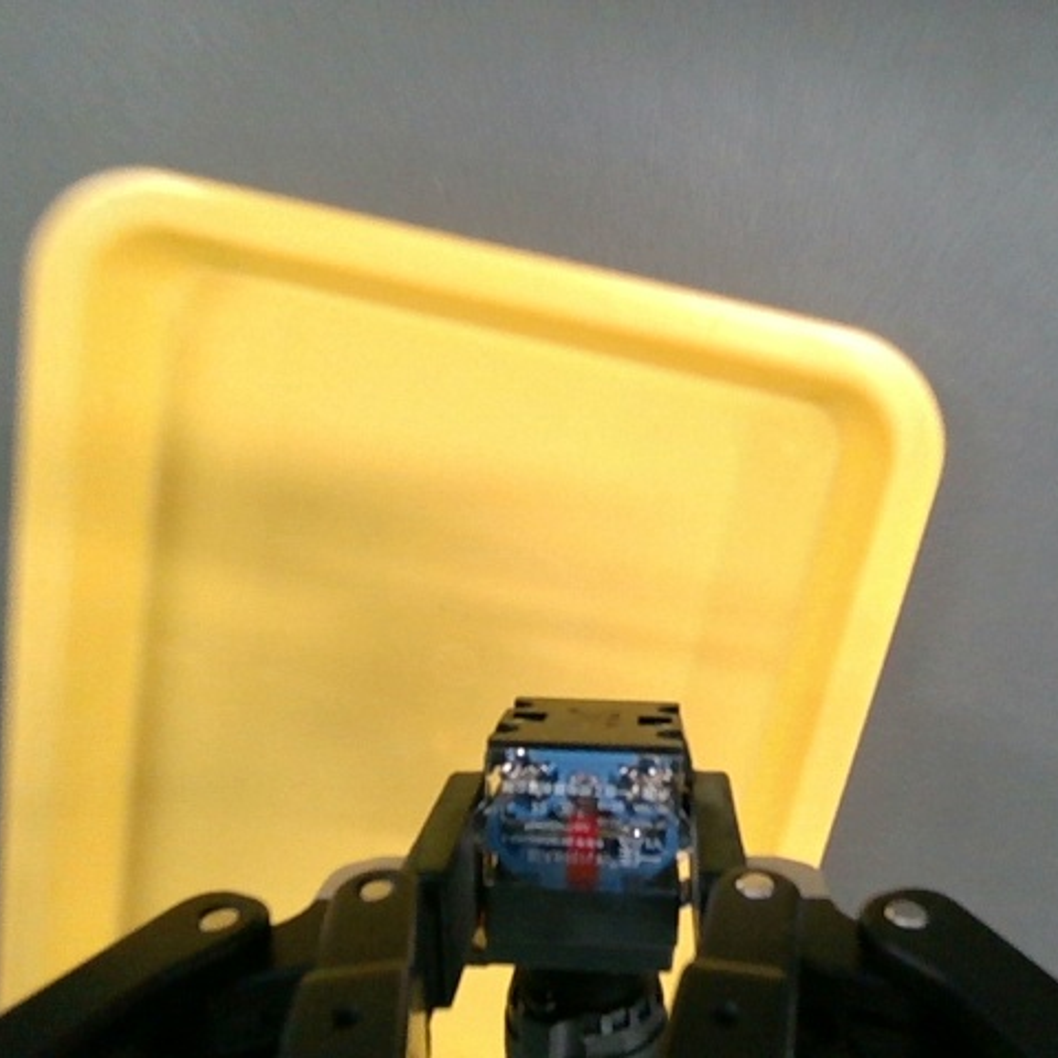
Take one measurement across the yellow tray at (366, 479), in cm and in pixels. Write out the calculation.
True size: about 27.0 cm
Edges: (11, 586), (892, 628)
Size in the image = sqrt((892 - 11)^2 + (628 - 586)^2) = 882 px
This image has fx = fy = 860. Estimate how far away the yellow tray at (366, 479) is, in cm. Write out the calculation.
Depth = focal length * true size / size in the image = 860 * 27.0 / 882 = 26.3 cm
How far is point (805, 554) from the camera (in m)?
0.282
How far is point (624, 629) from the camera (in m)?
0.289
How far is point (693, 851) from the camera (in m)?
0.135
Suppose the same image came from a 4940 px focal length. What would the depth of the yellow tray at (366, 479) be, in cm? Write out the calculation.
Depth = focal length * true size / size in the image = 4940 * 27.0 / 882 = 151.2 cm
